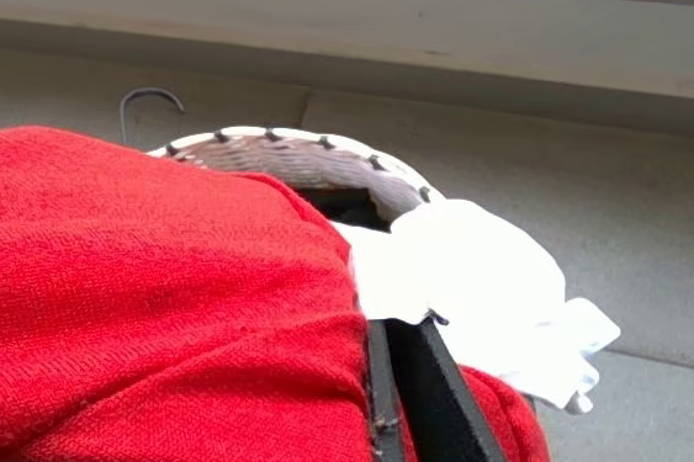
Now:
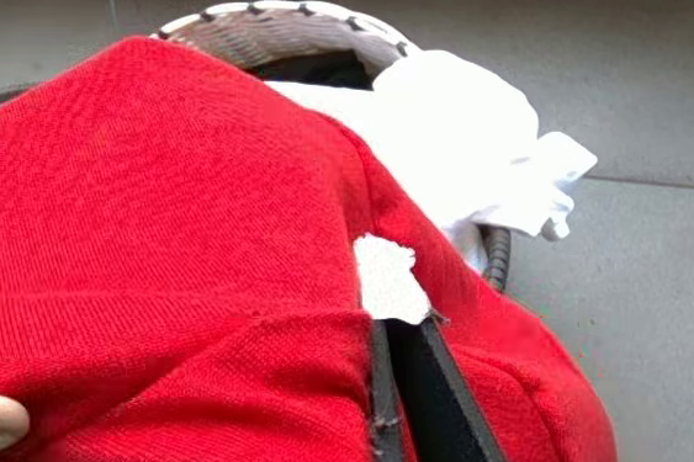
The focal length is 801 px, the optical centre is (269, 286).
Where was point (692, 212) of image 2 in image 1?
[686, 392]
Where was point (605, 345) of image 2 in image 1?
out of view
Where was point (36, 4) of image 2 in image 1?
[33, 105]
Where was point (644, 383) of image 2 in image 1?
out of view
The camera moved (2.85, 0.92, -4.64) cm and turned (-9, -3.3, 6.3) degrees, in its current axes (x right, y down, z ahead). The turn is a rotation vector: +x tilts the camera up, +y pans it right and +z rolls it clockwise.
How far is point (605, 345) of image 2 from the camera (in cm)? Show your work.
In image 1: out of view, so can't triangulate
Depth by eye ~ 81.4 cm
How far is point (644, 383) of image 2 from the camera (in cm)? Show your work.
In image 1: out of view, so can't triangulate
Depth by eye ~ 79.9 cm
